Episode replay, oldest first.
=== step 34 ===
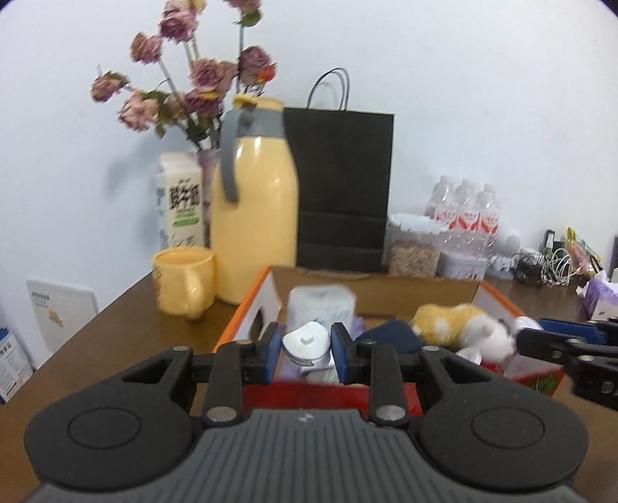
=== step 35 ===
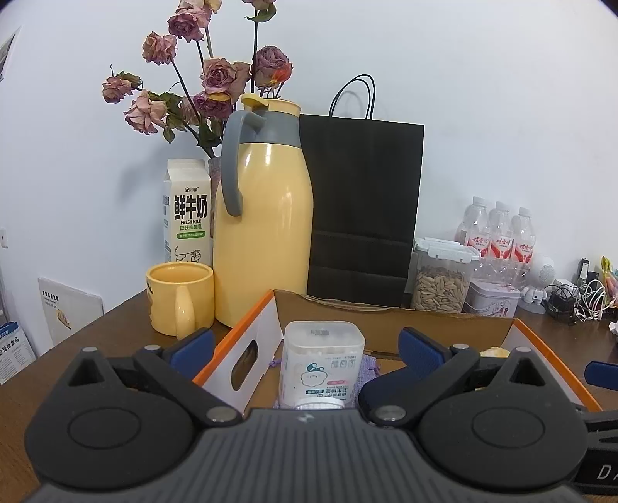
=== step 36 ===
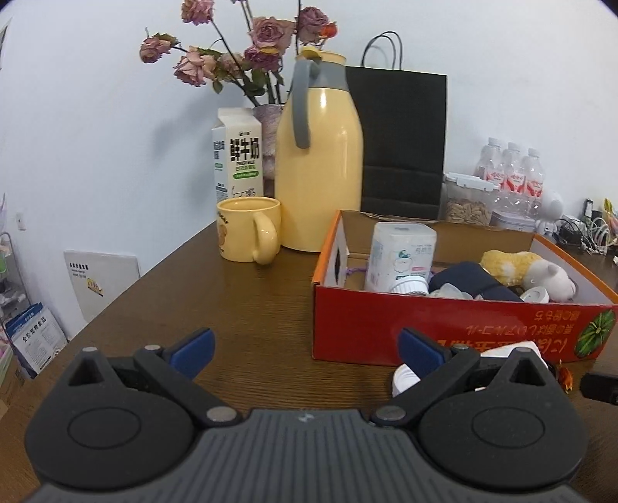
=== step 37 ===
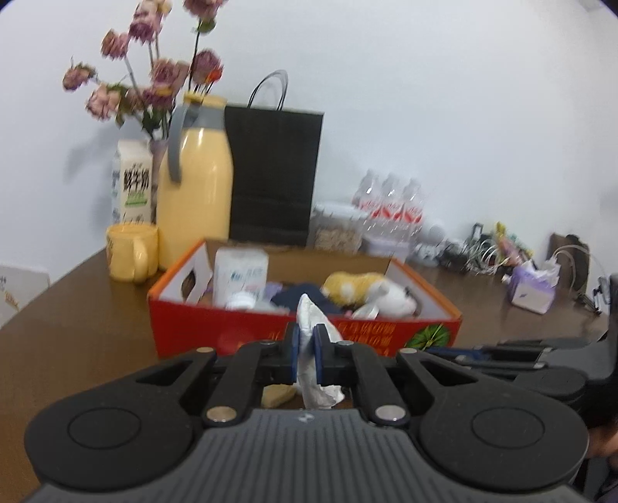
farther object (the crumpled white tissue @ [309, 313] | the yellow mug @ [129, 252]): The yellow mug.
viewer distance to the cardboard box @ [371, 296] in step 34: 41 cm.
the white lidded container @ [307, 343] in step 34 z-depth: 14 cm.
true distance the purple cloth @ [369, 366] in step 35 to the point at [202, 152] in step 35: 56 cm.
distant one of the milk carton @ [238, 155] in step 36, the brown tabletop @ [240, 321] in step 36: The milk carton.
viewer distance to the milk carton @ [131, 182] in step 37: 48 cm.
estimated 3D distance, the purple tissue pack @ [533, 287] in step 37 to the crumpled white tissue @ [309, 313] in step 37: 62 cm.
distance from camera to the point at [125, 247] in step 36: 80 cm.
